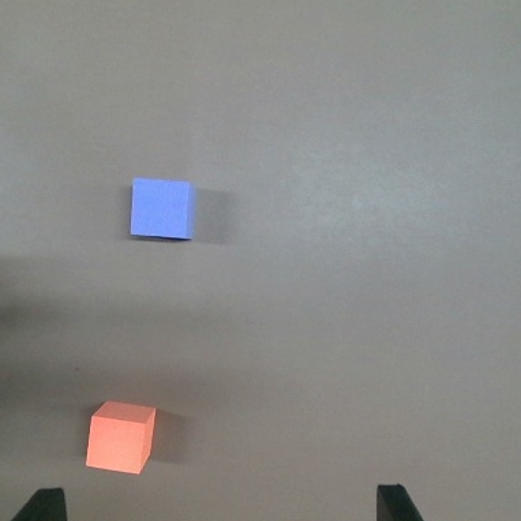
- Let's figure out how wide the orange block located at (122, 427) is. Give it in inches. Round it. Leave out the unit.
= 3
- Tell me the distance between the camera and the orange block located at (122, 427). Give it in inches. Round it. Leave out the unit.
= 23
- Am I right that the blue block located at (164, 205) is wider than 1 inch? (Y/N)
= Y
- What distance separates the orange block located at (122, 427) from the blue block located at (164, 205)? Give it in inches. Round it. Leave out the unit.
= 10
